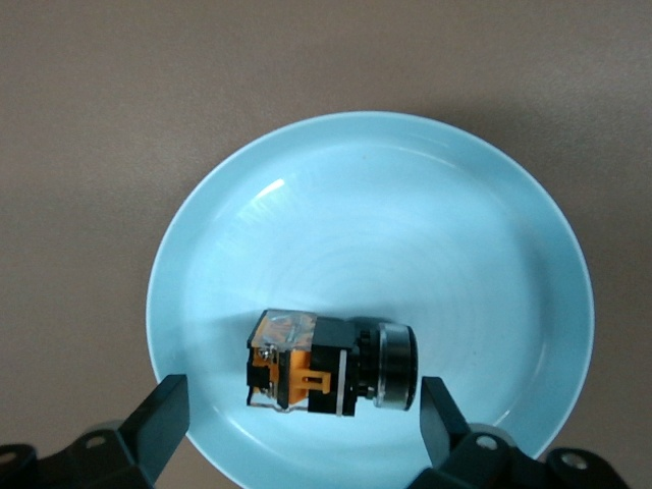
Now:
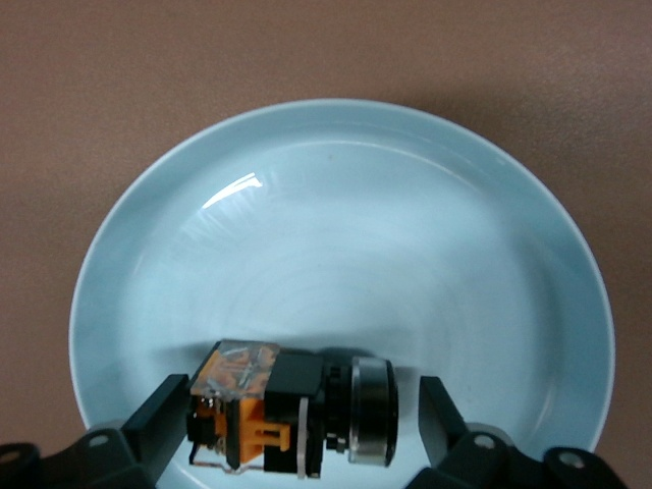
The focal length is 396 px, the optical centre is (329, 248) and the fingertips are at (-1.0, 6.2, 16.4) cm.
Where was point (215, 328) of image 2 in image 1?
[262, 299]
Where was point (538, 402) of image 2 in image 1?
[532, 364]
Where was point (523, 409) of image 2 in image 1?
[520, 369]
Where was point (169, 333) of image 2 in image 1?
[224, 303]
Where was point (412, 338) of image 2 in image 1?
[427, 309]
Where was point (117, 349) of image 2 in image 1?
[182, 315]
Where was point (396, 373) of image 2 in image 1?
[416, 336]
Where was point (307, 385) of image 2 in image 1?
[345, 341]
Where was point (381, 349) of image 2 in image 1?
[401, 318]
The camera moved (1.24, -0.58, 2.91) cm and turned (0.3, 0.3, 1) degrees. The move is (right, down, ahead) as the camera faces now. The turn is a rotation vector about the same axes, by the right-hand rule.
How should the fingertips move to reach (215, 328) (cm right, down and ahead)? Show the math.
In image 1: (262, 299)
Lens distortion: small
Corrected for the turn = (262, 299) rotated by (-0.3, -0.3, -1) degrees = (261, 302)
Disparity in x = 261 - 215 = 46 px
Pixels from centre = 261 - 329 = -68 px
Depth = (focal length × move right - pixels from centre × move ahead) / disparity = (396 × 1.24 - (-68) × 2.91) / 46 = (491.04 - (-197.88)) / 46 = 688.92 / 46 = 15.0 cm
Right of the camera = (x - centre x) × depth / focal length = (215 - 329) × 15.0 / 396 = -4.3 cm
Down from the camera = (y - centre y) × depth / focal length = (328 - 248) × 15.0 / 396 = 3.0 cm
From the fingertips = (right, down, depth) - fingertips = (-4.3, 3.0, 15.0) - (-1.0, 6.2, 16.4) = (-3.3, -3.2, -1.4) cm
Between the fingers? no
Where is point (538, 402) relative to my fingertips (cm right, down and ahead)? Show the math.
In image 1: (532, 364)
Lens distortion: small
Corrected for the turn = (532, 364) rotated by (-0.3, -0.3, -1) degrees = (532, 362)
Disparity in y = 362 - 402 = -40 px
Pixels from centre = 362 - 248 = 114 px
Depth = (focal length × move down - pixels from centre × move ahead) / disparity = (396 × (-0.58) - 114 × 2.91) / (-40) = (-229.68 - 331.74) / (-40) = -561.42 / (-40) = 14.0 cm
Right of the camera = (x - centre x) × depth / focal length = (538 - 329) × 14.0 / 396 = 7.4 cm
Down from the camera = (y - centre y) × depth / focal length = (402 - 248) × 14.0 / 396 = 5.4 cm
From the fingertips = (right, down, depth) - fingertips = (7.4, 5.4, 14.0) - (-1.0, 6.2, 16.4) = (8.4, -0.8, -2.4) cm
Between the fingers? no
